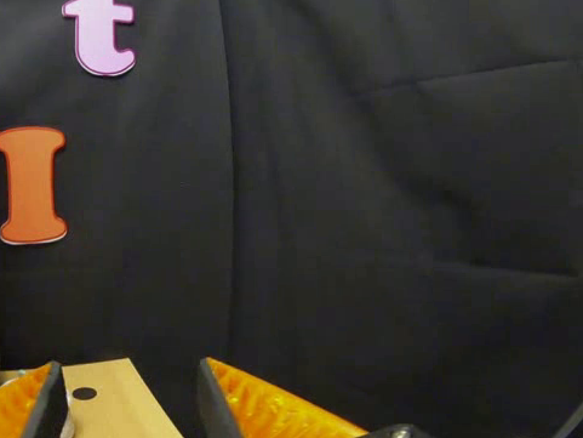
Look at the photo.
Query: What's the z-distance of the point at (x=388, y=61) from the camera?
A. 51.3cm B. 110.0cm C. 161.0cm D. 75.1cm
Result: D
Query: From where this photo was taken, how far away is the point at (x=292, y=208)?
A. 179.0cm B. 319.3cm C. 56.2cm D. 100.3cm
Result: D
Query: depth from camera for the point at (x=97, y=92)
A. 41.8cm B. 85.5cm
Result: B
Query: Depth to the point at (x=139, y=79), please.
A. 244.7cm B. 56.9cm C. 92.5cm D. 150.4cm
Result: C
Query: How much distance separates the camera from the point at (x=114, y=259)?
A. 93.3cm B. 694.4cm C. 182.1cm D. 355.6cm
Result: A
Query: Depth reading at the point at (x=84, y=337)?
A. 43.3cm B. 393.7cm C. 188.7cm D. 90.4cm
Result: D
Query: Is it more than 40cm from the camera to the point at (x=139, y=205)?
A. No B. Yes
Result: B
